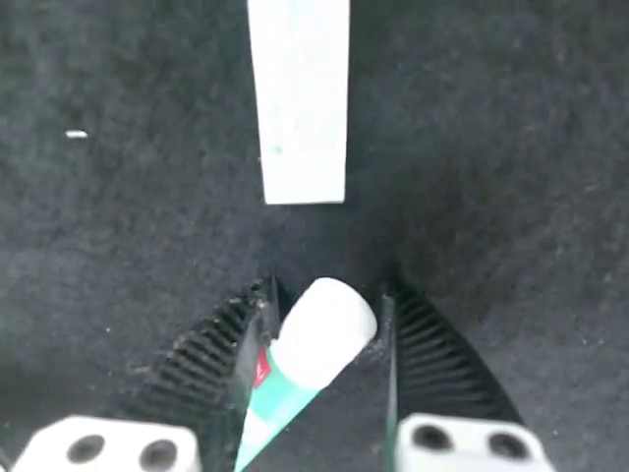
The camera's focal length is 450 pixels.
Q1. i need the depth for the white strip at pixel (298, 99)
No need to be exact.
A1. 95 mm

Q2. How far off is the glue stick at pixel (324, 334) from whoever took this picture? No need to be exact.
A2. 118 mm

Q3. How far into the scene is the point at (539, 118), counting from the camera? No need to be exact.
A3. 95 mm

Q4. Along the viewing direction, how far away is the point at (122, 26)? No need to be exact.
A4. 87 mm

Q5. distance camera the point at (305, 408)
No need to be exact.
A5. 153 mm

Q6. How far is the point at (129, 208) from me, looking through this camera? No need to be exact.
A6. 110 mm

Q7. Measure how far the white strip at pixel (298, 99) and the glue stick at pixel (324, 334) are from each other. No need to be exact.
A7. 61 mm

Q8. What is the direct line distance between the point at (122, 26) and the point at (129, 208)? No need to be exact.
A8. 42 mm

